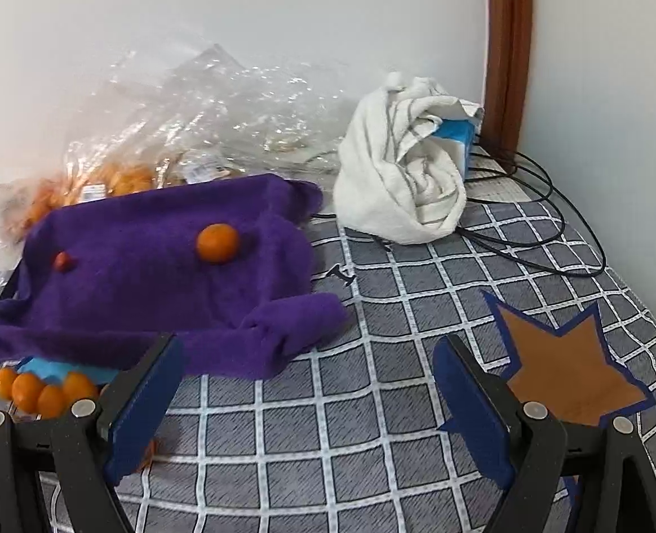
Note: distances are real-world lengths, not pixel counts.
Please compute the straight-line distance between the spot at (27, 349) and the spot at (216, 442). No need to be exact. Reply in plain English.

It's about 223 millimetres.

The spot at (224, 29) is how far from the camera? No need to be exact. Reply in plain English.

Looks like 379 millimetres.

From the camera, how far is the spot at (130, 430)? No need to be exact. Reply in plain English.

About 67 millimetres.

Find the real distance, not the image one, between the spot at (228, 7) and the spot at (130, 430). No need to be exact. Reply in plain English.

The distance is about 494 millimetres.

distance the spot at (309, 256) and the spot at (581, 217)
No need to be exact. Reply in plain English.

About 376 millimetres.

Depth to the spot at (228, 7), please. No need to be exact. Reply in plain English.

Roughly 359 millimetres.

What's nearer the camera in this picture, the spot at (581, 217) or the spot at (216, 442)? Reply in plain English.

The spot at (216, 442) is closer.

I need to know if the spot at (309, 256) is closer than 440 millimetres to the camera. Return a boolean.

True

